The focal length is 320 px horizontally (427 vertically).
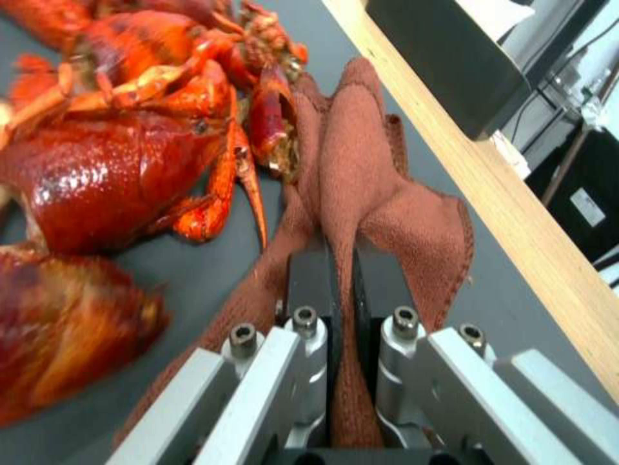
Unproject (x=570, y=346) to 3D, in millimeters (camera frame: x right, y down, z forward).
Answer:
(208, 64, 250)

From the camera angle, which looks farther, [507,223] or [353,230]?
[507,223]

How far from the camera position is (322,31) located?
0.330m

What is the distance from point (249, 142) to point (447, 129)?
306 millimetres

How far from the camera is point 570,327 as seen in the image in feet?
0.907

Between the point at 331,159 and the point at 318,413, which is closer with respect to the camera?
the point at 318,413

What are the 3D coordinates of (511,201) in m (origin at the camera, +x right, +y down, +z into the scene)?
(0.245, -0.034, 0.380)

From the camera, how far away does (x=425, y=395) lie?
0.079 metres

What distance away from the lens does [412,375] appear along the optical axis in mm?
83

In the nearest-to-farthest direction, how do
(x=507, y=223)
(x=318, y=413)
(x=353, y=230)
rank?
(x=318, y=413) < (x=353, y=230) < (x=507, y=223)

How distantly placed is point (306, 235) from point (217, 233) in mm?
42

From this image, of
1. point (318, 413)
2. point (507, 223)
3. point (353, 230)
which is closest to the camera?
point (318, 413)

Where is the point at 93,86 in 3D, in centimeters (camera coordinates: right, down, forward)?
(-9.0, -4.7, 12.9)

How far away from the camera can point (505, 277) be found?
0.254 metres

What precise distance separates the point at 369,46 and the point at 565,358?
0.320m

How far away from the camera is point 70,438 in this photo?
9.9 centimetres

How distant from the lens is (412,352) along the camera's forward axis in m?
0.084

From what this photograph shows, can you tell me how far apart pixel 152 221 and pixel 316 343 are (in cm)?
8.6

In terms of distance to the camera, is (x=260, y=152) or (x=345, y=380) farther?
(x=260, y=152)

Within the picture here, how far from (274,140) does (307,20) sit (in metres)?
0.201

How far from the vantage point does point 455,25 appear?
15.91 inches

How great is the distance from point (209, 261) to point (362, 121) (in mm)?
95

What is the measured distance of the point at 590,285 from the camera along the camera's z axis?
379 mm
